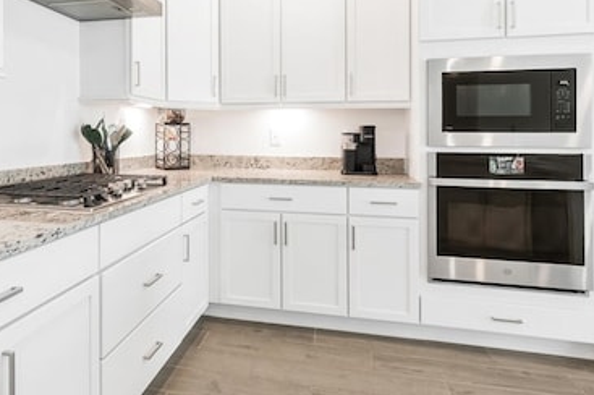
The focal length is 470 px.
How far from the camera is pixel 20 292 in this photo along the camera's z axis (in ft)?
3.51

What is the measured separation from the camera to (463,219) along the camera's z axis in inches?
108

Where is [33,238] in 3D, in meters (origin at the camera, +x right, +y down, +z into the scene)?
(-0.68, 0.11, 1.11)

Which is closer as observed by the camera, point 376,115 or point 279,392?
point 279,392

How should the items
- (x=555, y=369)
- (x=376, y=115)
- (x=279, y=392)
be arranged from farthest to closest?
(x=376, y=115) > (x=555, y=369) > (x=279, y=392)

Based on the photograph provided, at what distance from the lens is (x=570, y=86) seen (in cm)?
261

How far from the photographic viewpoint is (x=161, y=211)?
206cm

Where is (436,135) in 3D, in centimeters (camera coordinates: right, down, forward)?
(74, -35, 272)

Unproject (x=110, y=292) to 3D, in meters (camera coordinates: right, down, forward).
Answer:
(-0.65, 0.33, 1.56)

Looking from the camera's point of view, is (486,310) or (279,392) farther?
(486,310)

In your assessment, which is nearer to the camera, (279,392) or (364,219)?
(279,392)

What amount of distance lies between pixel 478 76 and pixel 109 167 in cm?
207

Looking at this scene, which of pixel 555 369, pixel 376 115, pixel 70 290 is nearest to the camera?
pixel 70 290

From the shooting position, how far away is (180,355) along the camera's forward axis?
2.50m

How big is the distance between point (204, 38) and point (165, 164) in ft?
3.07

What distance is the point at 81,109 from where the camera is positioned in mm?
2493

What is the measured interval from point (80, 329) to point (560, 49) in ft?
8.61

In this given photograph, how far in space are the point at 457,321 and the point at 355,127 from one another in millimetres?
1405

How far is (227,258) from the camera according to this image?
2.93m

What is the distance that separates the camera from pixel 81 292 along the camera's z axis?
1.36m

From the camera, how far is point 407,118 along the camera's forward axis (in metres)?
3.27

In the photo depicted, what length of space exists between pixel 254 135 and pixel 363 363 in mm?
1728

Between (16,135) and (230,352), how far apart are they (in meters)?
1.58
